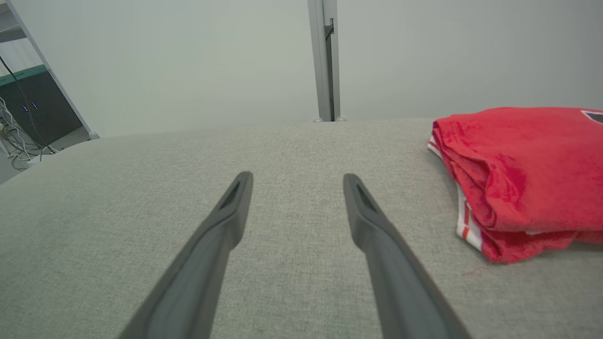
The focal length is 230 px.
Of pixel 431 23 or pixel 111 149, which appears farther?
pixel 431 23

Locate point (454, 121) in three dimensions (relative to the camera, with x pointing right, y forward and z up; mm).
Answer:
(160, 236, 47)

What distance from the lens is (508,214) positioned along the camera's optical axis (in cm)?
14.4

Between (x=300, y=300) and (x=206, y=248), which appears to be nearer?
(x=206, y=248)

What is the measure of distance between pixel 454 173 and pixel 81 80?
1155mm

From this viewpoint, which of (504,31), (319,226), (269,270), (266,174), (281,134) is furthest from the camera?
(504,31)

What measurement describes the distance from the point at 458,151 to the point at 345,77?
47.2cm

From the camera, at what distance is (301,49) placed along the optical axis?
0.607 meters

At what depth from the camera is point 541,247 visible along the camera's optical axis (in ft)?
0.480

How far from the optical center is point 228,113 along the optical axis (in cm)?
76.1

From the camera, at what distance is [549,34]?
46.6 centimetres

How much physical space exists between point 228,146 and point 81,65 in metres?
0.824

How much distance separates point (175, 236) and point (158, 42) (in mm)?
696

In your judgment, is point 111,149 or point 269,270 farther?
point 111,149

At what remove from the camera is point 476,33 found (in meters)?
0.502

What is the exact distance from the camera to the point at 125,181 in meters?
0.310

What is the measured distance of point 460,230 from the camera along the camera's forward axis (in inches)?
6.78

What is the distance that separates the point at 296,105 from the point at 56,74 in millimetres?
910

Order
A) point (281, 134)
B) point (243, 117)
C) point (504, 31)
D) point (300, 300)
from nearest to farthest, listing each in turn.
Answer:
point (300, 300) → point (281, 134) → point (504, 31) → point (243, 117)

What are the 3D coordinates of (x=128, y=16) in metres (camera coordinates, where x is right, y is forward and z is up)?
(-0.493, 0.637, 0.433)

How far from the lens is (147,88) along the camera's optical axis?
2.522 ft

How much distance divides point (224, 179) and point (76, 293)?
0.164m

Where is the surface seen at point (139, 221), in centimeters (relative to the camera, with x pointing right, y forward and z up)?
(-16.9, 23.9, -5.8)
